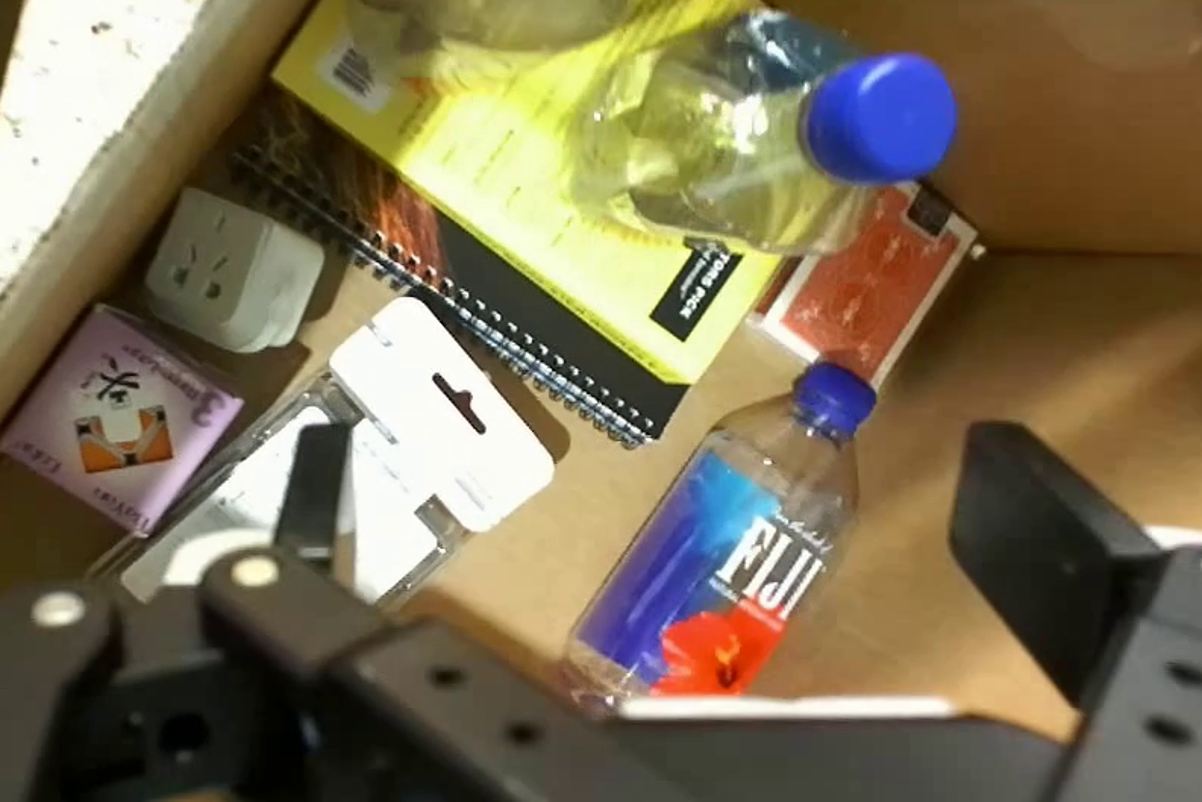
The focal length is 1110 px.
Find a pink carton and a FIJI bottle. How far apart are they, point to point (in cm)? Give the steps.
Pink carton: at (123, 417), depth ≈ 38.9 cm
FIJI bottle: at (714, 554), depth ≈ 45.0 cm
Gap across the image ≈ 22.8 cm
Depth gap = 45.0 - 38.9 = 6.1 cm
Straight-line distance = √(gap across the image² + depth gap²) = √(22.8² + 6.1²) = 23.6 cm
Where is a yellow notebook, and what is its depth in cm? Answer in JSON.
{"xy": [525, 159], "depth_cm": 42.3}
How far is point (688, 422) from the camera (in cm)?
48.8
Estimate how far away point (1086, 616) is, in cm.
13.0
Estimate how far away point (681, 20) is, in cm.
42.7
